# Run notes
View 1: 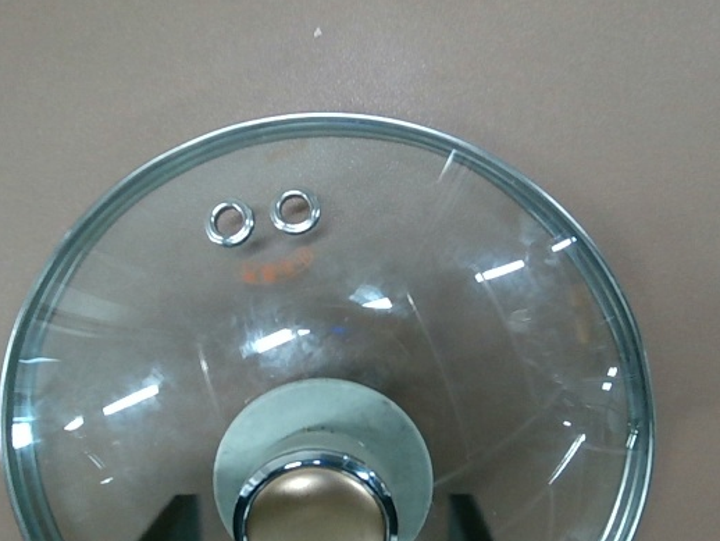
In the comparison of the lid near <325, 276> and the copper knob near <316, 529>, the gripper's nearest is the copper knob.
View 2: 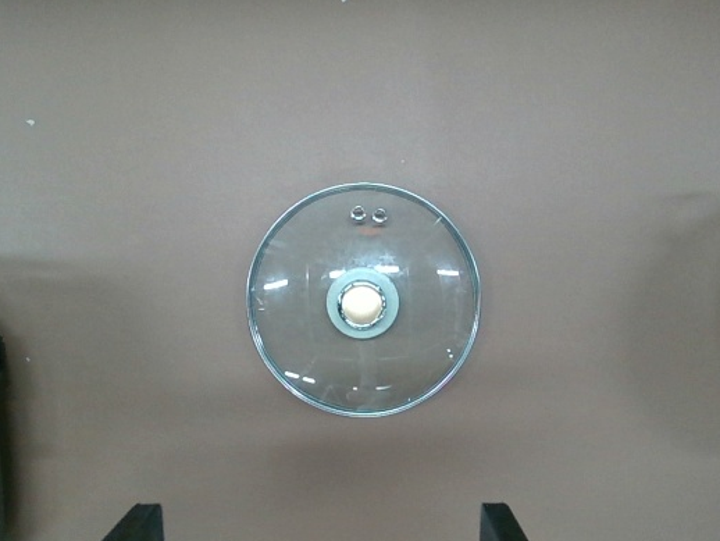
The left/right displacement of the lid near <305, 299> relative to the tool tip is 0.044 m left.
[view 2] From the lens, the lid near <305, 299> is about 0.552 m away.
